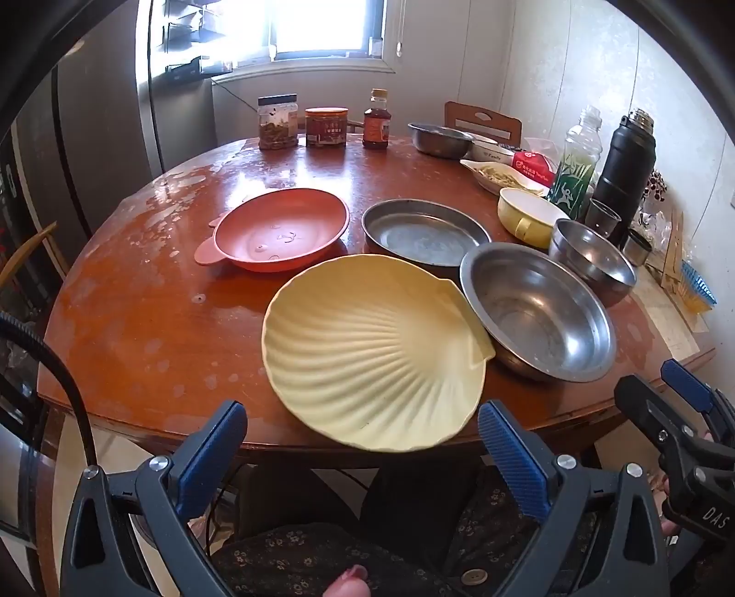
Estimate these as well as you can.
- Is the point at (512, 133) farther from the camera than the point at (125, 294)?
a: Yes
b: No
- a
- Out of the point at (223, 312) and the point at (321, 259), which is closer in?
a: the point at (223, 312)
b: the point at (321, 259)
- a
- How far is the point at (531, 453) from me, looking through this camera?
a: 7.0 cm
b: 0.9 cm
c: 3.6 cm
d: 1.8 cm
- a
